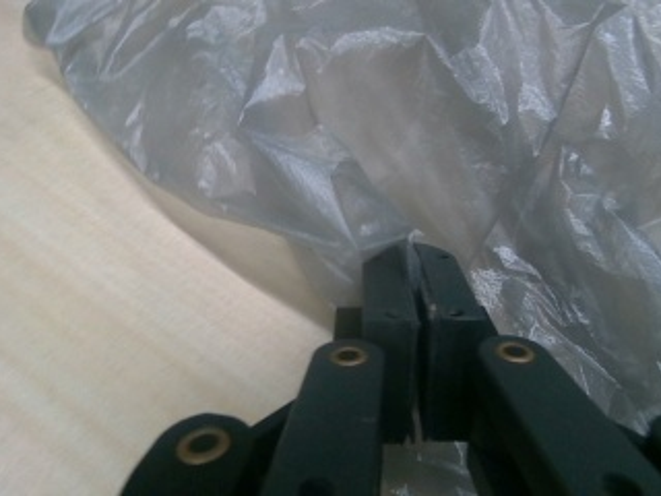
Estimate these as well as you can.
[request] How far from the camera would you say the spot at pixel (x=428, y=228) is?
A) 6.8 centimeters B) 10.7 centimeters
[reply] B) 10.7 centimeters
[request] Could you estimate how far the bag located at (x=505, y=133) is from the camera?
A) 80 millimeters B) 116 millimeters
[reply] B) 116 millimeters
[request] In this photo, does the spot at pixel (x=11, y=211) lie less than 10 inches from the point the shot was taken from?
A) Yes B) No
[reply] A) Yes
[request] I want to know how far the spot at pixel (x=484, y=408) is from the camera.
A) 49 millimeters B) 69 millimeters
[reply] B) 69 millimeters
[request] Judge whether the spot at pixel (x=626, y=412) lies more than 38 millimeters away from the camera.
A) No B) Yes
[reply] B) Yes
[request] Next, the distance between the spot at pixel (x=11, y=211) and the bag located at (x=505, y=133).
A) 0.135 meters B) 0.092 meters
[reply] A) 0.135 meters
